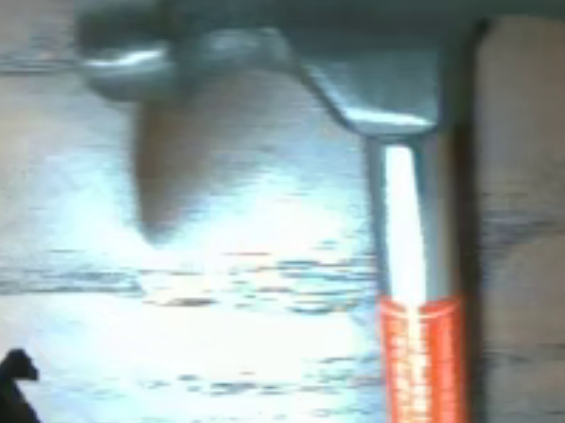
**How far is point (205, 185) from point (32, 313)?
[1] 31mm
[2] 47mm**
1

**How far is point (49, 97) from point (322, 364)?
[1] 49mm
[2] 86mm**
1

**How far is point (15, 200) from point (535, 83)?
[1] 37mm
[2] 117mm
[3] 65mm
[4] 20mm**
3

**Tell me the distance from the viewpoint to point (49, 97).
[1] 115mm
[2] 422mm
[3] 220mm
[4] 807mm**
1

